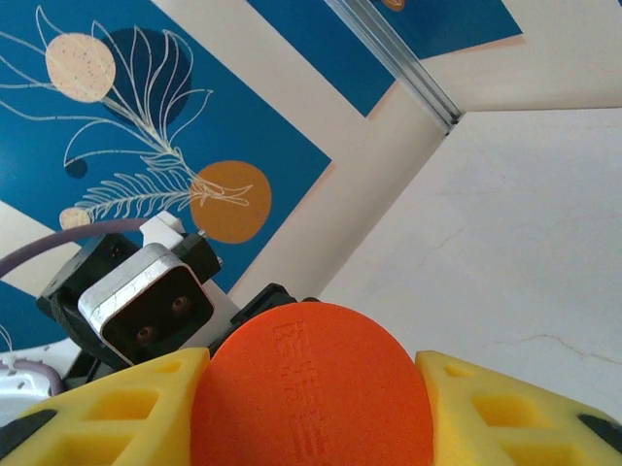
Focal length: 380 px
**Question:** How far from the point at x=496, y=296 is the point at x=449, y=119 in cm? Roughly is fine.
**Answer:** 48 centimeters

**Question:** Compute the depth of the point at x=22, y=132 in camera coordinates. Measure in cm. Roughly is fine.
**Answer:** 61 centimeters

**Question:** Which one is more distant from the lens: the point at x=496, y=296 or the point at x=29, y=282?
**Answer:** the point at x=29, y=282

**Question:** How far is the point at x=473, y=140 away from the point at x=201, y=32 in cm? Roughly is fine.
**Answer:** 51 centimeters

